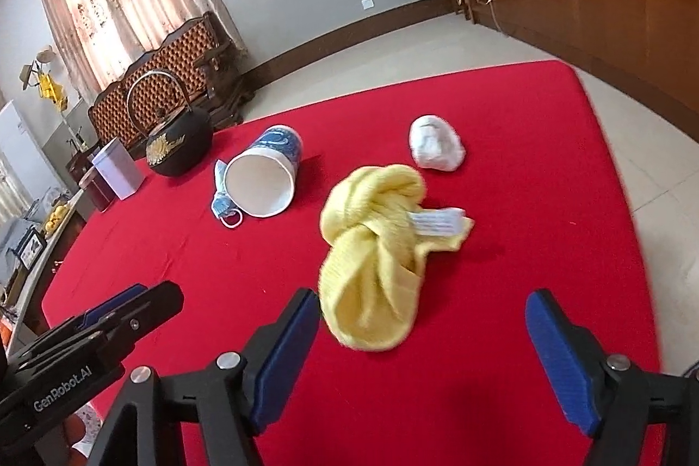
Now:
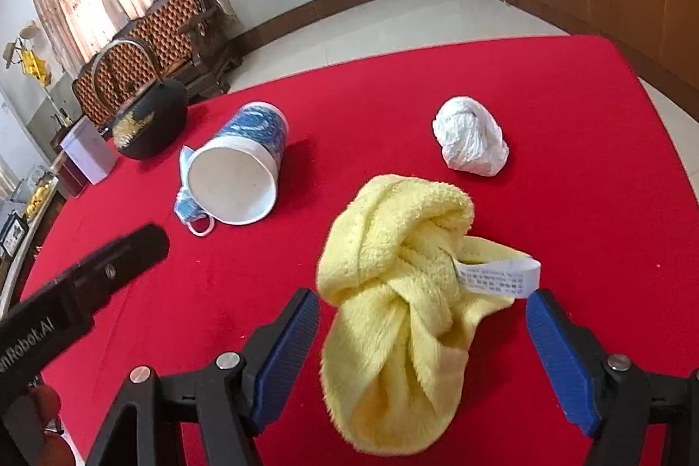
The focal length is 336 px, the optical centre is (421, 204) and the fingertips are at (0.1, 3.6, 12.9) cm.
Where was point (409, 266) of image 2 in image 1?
[377, 214]
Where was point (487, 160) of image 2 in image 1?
[445, 158]
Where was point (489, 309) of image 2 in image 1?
[435, 247]
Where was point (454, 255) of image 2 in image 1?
[408, 209]
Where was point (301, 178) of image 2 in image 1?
[312, 182]
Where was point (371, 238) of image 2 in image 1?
[354, 197]
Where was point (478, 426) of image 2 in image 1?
[431, 338]
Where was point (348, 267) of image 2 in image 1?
[339, 214]
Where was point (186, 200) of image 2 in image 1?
[221, 199]
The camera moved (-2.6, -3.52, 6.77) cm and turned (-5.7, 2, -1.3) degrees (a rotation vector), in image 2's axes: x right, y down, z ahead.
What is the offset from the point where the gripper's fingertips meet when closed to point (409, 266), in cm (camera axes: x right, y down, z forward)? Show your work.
Match in image 1: (377, 214)
Lens distortion: small
Corrected for the turn = (377, 214) rotated by (5.7, -2, 1.3) degrees = (365, 179)
Parallax in y = 179 − 266 = -87 px
Pixels from centre = 179 − 204 = -25 px
Depth = (focal length × move down − pixels from centre × move ahead) / parallax = (336 × (-3.52) − (-25) × 6.77) / (-87) = (-1182.72 − (-169.25)) / (-87) = -1013.47 / (-87) = 11.6 cm
Right of the camera = (x − centre x) × depth / focal length = (409 − 421) × 11.6 / 336 = -0.4 cm
Down from the camera = (y − centre y) × depth / focal length = (266 − 204) × 11.6 / 336 = 2.1 cm
Offset = (right, down, depth) − fingertips = (-0.4, 2.1, 11.6) − (0.1, 3.6, 12.9) = (-0.5, -1.5, -1.3) cm
Is that point where the fingertips would close? maybe
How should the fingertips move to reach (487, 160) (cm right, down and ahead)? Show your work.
Match in image 1: (445, 158)
Lens distortion: small
Corrected for the turn = (445, 158) rotated by (5.7, -2, 1.3) degrees = (435, 124)
Parallax in x = 435 − 487 = -52 px
Pixels from centre = 435 − 421 = 14 px
Depth = (focal length × move right − pixels from centre × move ahead) / parallax = (336 × (-2.6) − 14 × 6.77) / (-52) = (-873.6 − 94.78) / (-52) = -968.38 / (-52) = 18.6 cm
Right of the camera ≈ 3.8 cm
Down from the camera ≈ -2.5 cm
Offset = (right, down, depth) − fingertips = (3.8, -2.5, 18.6) − (0.1, 3.6, 12.9) = (3.7, -6.1, 5.7) cm
Is that point where the fingertips would close? no
